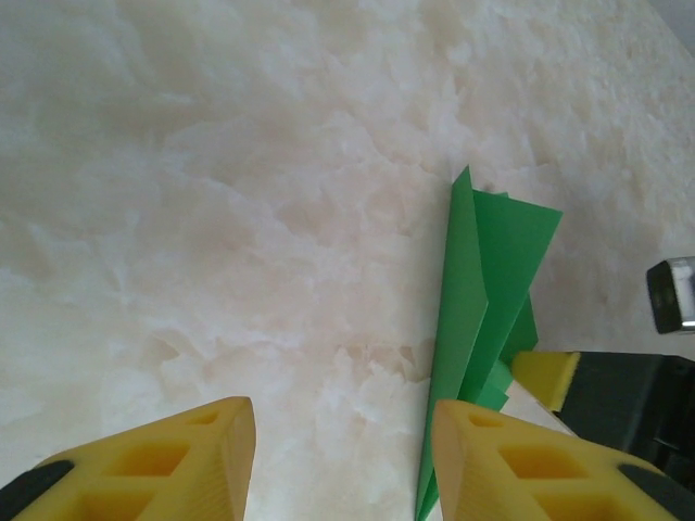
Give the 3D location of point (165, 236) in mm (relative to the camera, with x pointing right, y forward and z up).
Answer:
(-74, 179, 12)

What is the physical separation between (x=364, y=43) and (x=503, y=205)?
123mm

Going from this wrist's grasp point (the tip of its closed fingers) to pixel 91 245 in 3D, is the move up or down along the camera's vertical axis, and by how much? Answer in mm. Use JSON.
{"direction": "up", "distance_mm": 41}

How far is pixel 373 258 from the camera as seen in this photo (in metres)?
0.238

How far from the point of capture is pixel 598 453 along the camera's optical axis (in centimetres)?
6.8

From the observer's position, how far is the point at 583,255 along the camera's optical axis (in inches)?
14.15

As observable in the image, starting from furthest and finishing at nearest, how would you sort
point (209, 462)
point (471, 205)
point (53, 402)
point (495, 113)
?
1. point (495, 113)
2. point (471, 205)
3. point (53, 402)
4. point (209, 462)

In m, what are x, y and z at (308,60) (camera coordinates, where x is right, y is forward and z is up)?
(-0.016, 0.222, 0.107)

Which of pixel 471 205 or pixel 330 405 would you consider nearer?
pixel 330 405

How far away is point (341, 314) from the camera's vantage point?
22.4 cm

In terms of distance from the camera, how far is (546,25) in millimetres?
348

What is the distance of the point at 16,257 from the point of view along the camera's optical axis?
0.496 ft

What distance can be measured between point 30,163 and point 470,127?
249mm

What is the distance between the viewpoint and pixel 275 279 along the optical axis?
20.5 cm

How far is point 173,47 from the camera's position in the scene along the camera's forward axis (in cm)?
18.5

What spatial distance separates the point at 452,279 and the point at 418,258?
0.023 m

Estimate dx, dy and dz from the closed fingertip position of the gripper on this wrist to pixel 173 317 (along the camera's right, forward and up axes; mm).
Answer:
(-71, 86, 12)

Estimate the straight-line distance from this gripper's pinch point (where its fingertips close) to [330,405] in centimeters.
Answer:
13.0

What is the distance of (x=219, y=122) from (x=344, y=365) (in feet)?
0.441

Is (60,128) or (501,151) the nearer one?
(60,128)

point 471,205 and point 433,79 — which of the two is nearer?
point 471,205

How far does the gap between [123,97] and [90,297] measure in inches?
3.23

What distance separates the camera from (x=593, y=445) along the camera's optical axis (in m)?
0.070

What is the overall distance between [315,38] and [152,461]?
217mm

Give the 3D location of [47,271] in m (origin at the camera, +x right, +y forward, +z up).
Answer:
(-0.108, 0.156, -0.003)

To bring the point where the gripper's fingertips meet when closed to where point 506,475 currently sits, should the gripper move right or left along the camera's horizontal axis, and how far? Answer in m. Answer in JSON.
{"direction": "right", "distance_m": 0.023}

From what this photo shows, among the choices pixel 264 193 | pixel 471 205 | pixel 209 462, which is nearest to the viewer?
pixel 209 462
